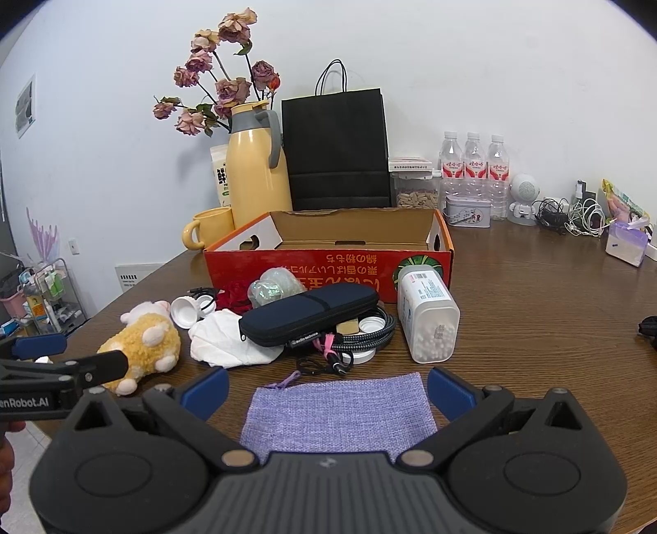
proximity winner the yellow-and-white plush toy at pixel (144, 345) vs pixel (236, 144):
yellow-and-white plush toy at pixel (144, 345)
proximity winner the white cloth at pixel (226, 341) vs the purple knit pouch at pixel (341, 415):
purple knit pouch
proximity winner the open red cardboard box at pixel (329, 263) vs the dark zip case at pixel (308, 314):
dark zip case
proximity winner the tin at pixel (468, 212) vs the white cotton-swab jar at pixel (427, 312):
white cotton-swab jar
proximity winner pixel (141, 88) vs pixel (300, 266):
pixel (300, 266)
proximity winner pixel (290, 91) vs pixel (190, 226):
pixel (190, 226)
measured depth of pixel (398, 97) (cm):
66.4
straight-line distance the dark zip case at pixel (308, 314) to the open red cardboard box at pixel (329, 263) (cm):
10.3
